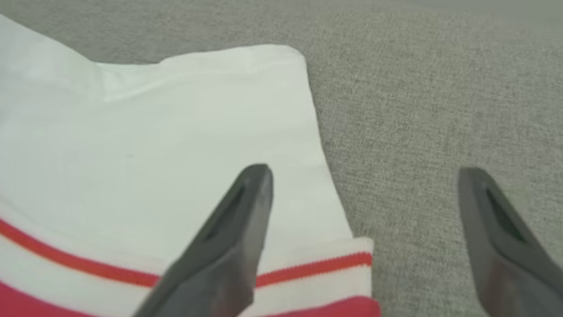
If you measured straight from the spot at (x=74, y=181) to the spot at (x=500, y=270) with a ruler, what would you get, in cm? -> 13.4
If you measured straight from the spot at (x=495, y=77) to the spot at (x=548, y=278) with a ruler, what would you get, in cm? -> 14.9
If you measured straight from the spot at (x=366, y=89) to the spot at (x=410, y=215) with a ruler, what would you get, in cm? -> 6.7
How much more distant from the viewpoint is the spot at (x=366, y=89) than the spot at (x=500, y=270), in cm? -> 11.9
